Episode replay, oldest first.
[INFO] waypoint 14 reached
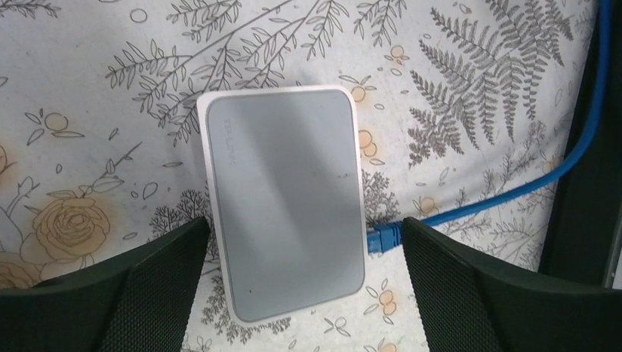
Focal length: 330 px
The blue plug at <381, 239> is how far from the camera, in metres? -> about 0.170 m
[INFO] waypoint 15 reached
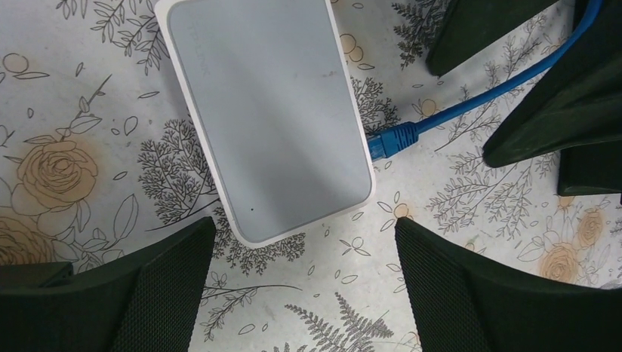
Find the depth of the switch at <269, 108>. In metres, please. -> about 0.134 m
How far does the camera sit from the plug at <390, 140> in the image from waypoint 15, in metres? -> about 0.161 m
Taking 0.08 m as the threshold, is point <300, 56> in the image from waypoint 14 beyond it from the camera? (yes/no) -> yes
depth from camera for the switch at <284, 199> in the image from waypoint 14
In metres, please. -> about 0.143 m
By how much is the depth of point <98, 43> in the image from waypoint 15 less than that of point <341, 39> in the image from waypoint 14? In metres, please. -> 0.036 m
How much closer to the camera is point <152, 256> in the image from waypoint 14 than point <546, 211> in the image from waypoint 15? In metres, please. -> 0.128 m
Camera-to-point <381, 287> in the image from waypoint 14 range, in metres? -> about 0.191 m
